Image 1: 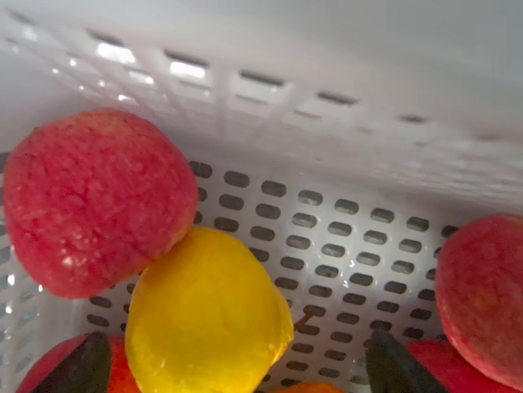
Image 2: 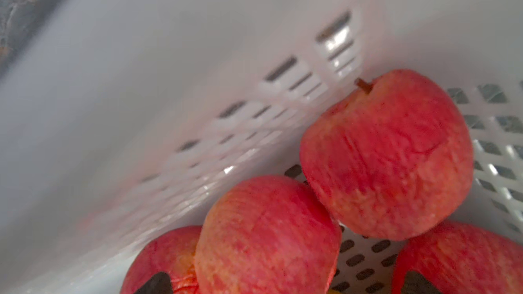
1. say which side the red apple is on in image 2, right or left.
right
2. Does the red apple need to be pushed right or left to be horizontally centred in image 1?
right
